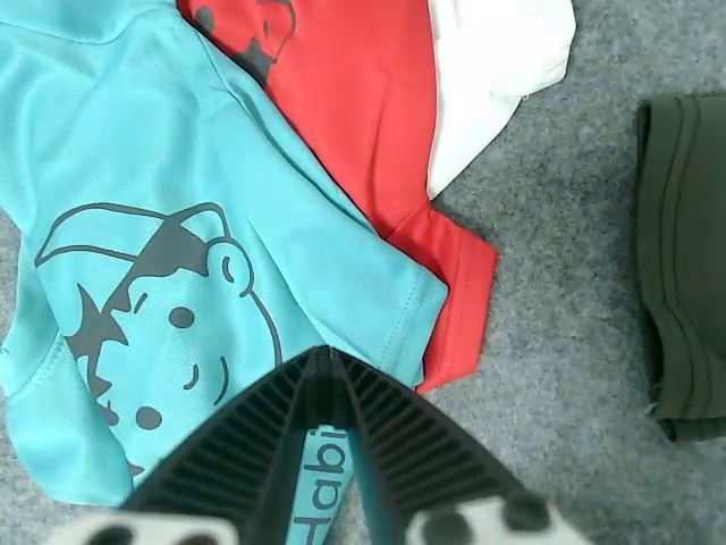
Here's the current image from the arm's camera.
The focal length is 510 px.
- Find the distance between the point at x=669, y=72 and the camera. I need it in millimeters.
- About 235 mm.
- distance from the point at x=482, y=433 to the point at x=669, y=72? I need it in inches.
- Straight line: 7.5 in.
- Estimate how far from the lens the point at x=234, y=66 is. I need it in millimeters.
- The depth is 212 mm.
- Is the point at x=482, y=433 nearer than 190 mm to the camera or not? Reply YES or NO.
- NO.
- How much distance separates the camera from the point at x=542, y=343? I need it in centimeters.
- The depth is 24.6 cm.
